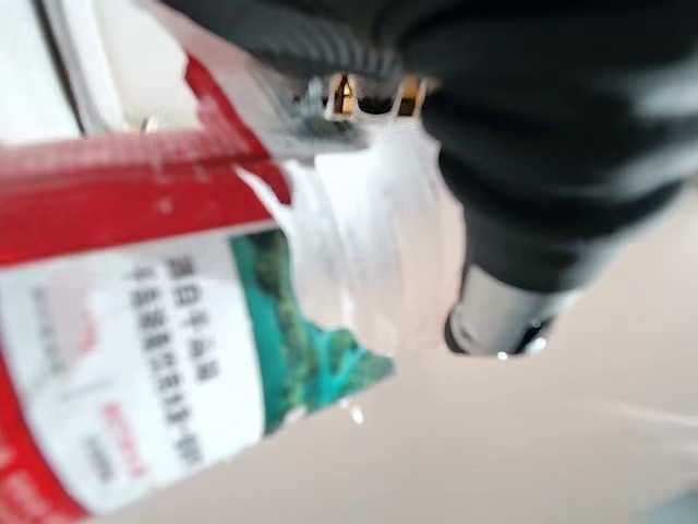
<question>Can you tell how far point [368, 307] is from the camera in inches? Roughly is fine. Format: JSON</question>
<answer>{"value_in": 4}</answer>
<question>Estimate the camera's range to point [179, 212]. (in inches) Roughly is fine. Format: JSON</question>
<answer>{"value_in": 3}</answer>
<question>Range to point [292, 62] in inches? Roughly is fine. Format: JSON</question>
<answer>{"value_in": 3}</answer>
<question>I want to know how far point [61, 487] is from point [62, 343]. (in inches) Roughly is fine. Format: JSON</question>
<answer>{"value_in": 1}</answer>
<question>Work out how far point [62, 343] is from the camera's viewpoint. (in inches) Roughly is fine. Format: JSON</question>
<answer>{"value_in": 2}</answer>
